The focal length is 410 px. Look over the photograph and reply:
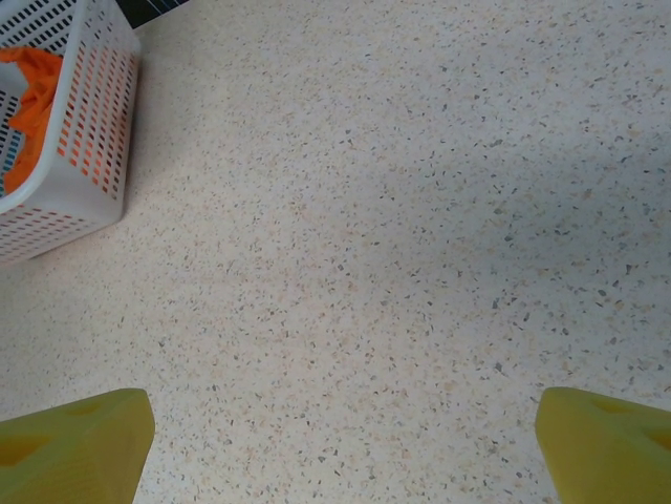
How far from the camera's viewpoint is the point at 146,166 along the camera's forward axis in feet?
1.409

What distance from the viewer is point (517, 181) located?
0.227m

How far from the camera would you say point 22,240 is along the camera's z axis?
0.398m

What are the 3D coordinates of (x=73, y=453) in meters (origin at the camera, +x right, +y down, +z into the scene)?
(-0.044, 0.033, 0.068)

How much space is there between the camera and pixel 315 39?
0.359m

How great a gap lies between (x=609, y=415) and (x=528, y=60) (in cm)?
23.9

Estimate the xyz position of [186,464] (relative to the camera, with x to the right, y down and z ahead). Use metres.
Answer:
(-0.102, 0.141, 0.275)

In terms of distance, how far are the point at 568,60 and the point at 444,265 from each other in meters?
0.140

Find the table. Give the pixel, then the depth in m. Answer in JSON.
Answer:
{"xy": [398, 231], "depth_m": 0.254}

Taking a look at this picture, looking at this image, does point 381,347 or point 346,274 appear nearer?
point 381,347

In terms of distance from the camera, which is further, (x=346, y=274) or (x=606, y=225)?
(x=346, y=274)

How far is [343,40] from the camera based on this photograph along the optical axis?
1.115ft

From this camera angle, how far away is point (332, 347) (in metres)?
0.249

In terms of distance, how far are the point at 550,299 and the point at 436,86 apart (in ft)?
0.527

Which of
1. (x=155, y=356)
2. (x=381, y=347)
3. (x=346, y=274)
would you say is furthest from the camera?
(x=155, y=356)

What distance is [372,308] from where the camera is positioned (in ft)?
0.804

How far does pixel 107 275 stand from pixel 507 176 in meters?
0.367

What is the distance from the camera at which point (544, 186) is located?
0.718ft
